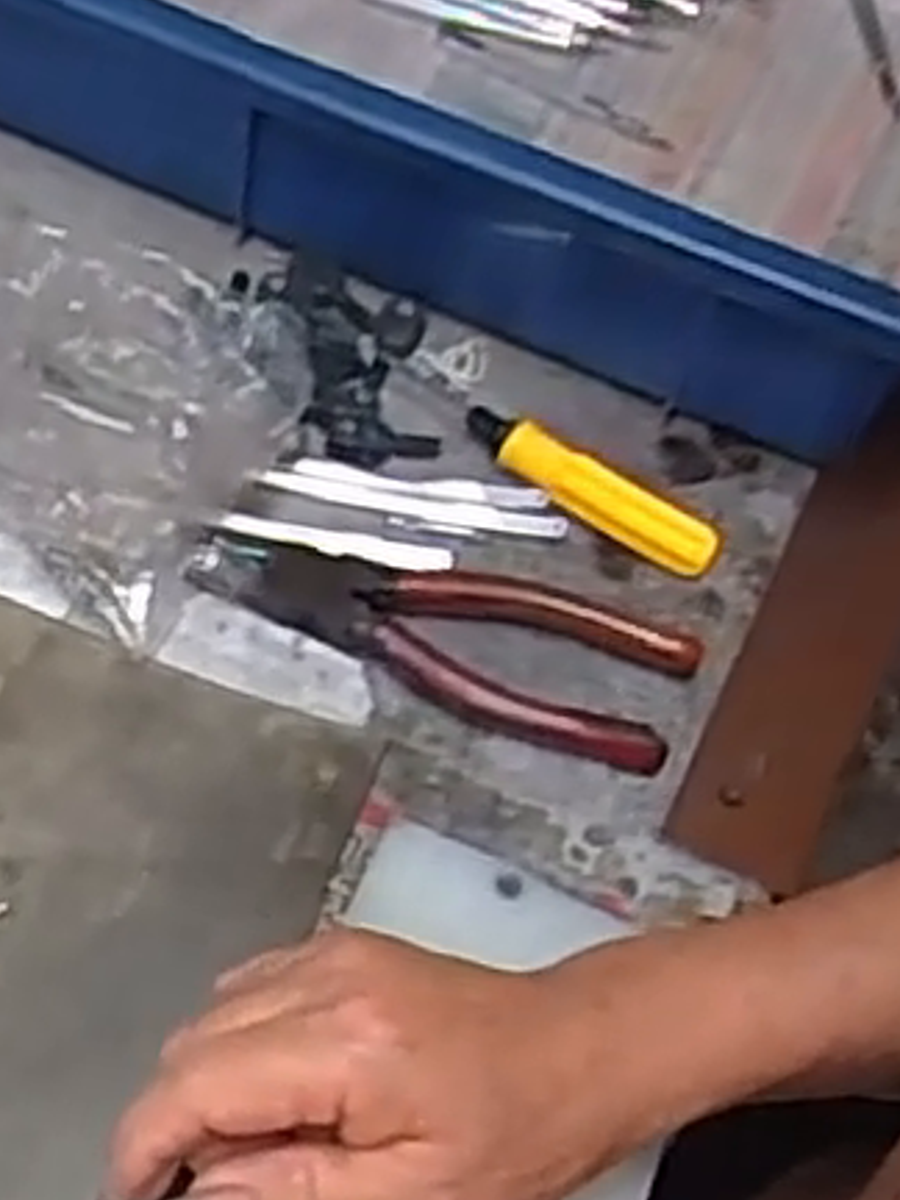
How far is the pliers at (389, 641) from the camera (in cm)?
52.0
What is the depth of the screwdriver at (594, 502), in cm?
54.6
